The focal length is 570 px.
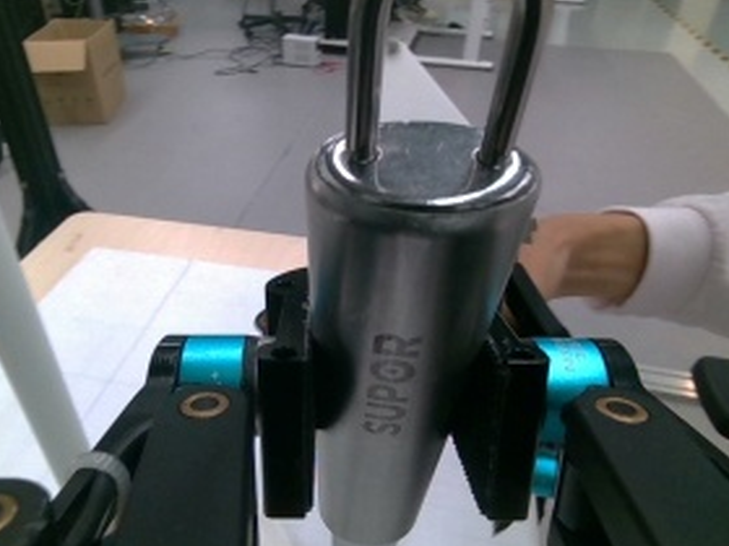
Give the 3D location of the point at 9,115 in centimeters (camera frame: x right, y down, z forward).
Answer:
(-80.5, -35.7, 122.7)

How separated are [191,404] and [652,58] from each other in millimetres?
3840

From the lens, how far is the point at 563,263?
307 millimetres

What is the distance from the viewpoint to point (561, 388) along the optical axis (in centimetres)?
8.4

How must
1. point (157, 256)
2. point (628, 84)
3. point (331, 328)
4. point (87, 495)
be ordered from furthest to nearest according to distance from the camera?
point (628, 84), point (157, 256), point (331, 328), point (87, 495)

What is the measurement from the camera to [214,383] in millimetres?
83

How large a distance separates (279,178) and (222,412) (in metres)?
2.017

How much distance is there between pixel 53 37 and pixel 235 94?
806 mm

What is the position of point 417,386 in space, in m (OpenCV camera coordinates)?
(0.008, 0.017, 0.085)

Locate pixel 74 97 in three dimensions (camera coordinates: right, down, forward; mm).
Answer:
(-1204, -729, 2271)

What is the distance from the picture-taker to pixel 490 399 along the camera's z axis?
3.34 inches

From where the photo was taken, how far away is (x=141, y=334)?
54.8cm

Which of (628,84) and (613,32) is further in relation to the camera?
(613,32)

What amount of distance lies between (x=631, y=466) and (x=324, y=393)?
46 mm

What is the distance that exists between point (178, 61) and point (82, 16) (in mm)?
569

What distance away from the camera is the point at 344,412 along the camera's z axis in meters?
0.091

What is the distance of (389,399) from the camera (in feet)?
0.283

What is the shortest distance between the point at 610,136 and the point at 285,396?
2644 millimetres

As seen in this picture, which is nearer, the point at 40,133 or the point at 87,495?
the point at 87,495

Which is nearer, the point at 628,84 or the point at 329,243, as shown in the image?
the point at 329,243

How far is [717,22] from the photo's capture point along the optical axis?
3984mm

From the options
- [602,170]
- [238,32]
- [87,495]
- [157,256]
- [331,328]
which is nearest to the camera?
[87,495]

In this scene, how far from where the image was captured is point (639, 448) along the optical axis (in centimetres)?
6.5
